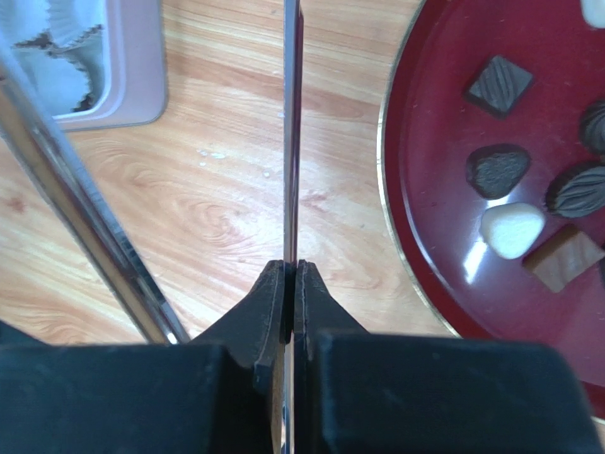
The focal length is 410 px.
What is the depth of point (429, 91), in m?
0.237
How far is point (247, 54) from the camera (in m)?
0.270
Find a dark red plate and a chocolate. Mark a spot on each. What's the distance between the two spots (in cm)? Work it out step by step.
Dark red plate: at (459, 114), depth: about 23.5 cm
Chocolate: at (496, 171), depth: about 21.9 cm
Difference across the image: about 3.8 cm
Depth difference = 23.5 - 21.9 = 1.6 cm
Straight-line distance = sqrt(difference across the image^2 + depth difference^2) = sqrt(3.8^2 + 1.6^2) = 4.1 cm
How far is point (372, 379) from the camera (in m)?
0.032
